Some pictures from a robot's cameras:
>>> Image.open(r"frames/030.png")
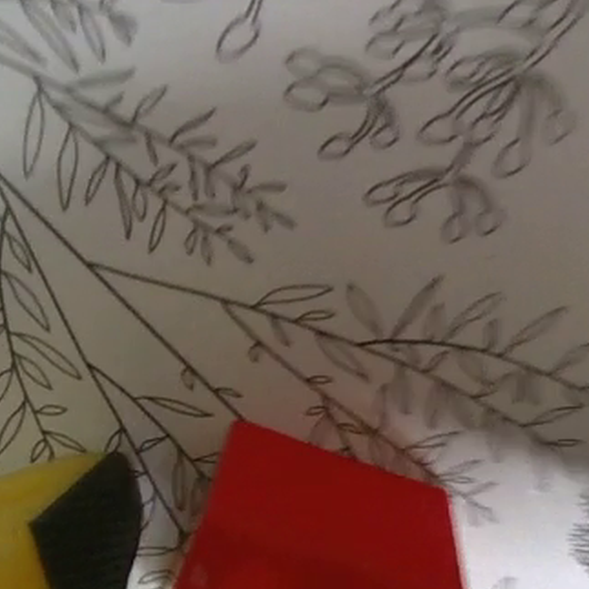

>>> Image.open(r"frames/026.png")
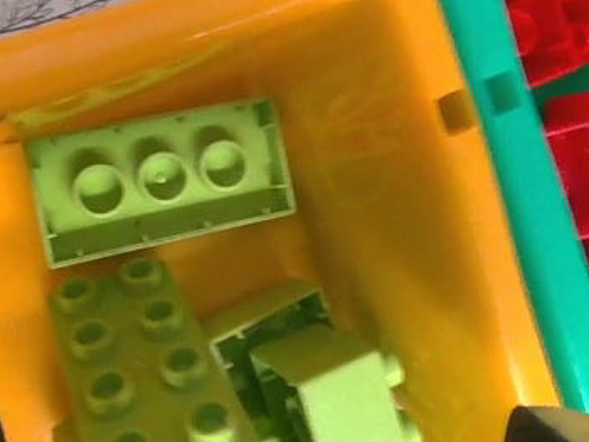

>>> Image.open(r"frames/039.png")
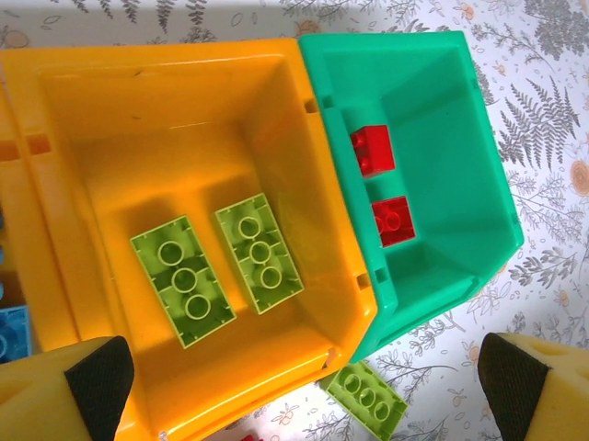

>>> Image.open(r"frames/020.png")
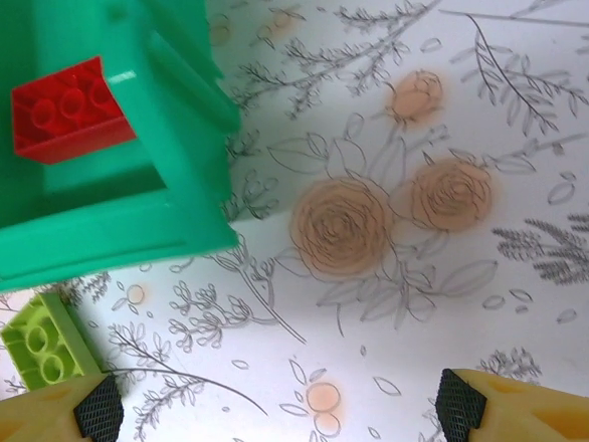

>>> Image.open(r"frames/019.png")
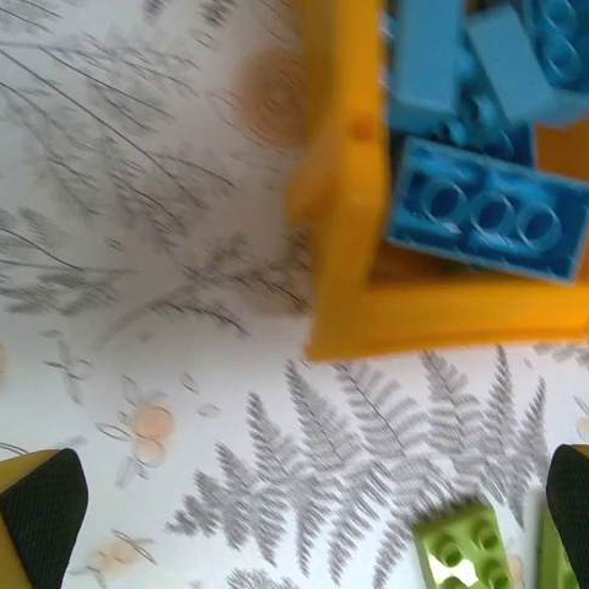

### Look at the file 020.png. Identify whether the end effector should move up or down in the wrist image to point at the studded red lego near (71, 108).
Up

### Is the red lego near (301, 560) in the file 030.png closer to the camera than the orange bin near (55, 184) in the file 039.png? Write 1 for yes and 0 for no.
1

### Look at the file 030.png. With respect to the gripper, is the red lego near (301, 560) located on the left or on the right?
Left

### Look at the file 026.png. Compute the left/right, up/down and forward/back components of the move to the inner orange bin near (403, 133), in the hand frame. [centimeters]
2.8 cm to the right / 3.0 cm up / 4.5 cm forward

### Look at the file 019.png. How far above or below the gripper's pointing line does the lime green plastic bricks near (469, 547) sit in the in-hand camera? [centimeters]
9.2 cm down

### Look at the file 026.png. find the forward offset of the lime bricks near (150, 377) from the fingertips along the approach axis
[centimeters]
~3.9 cm

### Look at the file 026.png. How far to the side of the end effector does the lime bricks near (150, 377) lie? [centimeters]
2.1 cm to the left

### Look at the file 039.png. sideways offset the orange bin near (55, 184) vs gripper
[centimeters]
8.7 cm to the left

